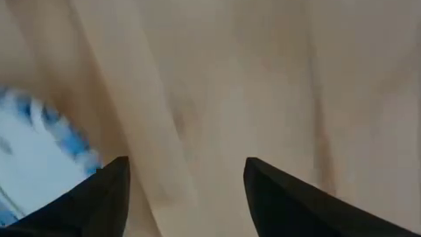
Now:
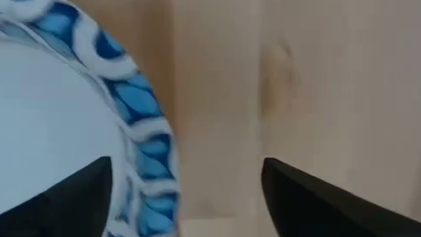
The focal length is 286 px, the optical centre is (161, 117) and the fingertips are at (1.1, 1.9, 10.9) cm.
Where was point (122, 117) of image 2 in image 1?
[68, 154]
